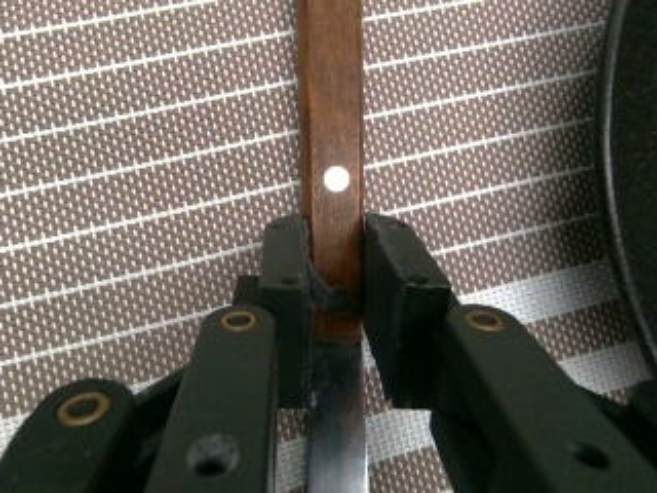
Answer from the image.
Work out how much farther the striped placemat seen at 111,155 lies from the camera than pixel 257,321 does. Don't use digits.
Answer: three centimetres
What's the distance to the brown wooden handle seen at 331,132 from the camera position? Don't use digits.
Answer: ten centimetres
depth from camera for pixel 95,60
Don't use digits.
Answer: eleven centimetres
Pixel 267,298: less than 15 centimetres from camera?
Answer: yes
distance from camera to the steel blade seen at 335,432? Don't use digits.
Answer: nine centimetres
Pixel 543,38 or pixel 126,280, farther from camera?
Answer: pixel 543,38
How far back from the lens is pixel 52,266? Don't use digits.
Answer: ten centimetres
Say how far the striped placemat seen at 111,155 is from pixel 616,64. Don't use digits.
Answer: twelve centimetres
